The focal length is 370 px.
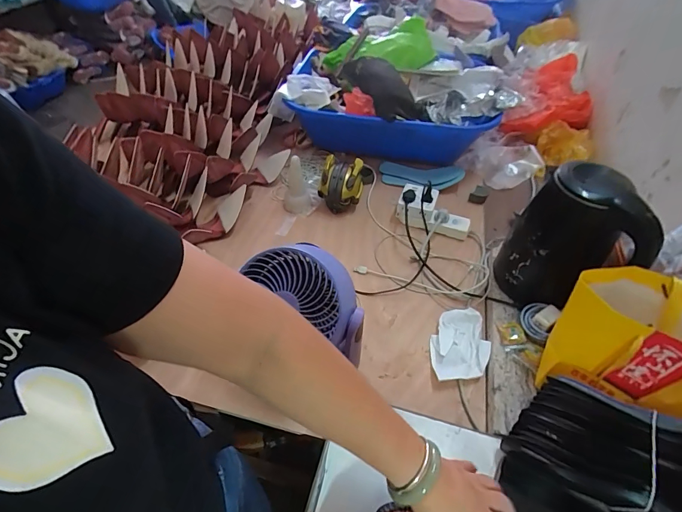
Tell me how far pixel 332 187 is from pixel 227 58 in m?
0.650

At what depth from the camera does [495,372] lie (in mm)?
618

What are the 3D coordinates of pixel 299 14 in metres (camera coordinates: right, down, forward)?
(-0.181, -1.052, 1.594)

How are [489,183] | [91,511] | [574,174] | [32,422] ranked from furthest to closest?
[489,183], [574,174], [91,511], [32,422]

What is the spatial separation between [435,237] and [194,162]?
1.948 ft

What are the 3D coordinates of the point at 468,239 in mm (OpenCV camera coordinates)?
(301, -39, 863)

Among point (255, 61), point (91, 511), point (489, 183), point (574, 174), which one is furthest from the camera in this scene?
point (255, 61)

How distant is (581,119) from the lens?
116.5 cm

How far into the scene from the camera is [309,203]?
94.4 cm

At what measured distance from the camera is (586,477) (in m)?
0.426

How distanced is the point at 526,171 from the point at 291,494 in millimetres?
1149

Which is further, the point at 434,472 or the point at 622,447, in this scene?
the point at 622,447

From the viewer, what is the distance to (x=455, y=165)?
3.388 feet

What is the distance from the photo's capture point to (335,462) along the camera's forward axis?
0.503 metres

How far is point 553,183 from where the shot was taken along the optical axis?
58.7cm

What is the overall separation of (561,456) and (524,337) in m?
0.224

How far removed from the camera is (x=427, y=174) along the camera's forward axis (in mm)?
1005

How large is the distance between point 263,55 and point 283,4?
0.549 m

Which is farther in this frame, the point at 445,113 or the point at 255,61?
the point at 255,61

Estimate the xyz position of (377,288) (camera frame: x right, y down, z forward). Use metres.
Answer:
(0.078, 0.069, 0.773)

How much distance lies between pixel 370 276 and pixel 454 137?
0.433 metres

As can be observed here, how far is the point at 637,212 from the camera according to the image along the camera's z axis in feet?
1.706

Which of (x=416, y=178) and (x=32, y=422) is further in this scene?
(x=416, y=178)
